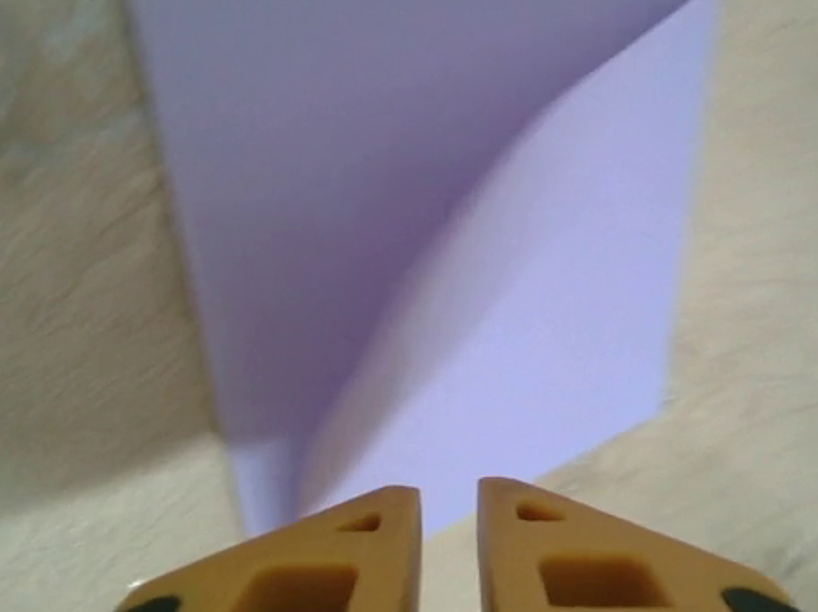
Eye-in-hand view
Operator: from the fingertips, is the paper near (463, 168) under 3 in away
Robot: Yep
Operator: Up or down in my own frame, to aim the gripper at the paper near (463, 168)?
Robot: Up
